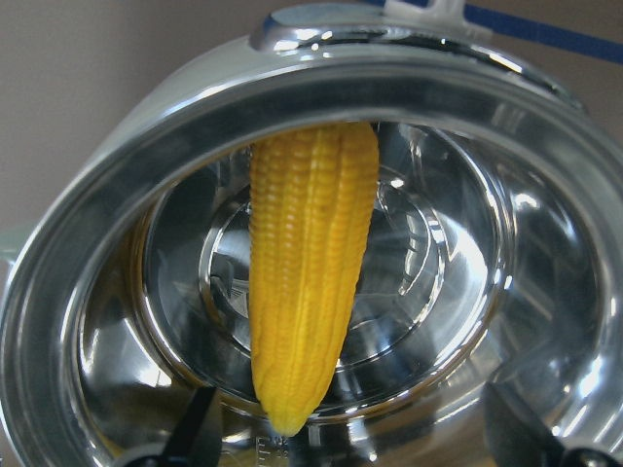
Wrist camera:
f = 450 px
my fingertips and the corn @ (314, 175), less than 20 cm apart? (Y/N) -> Y
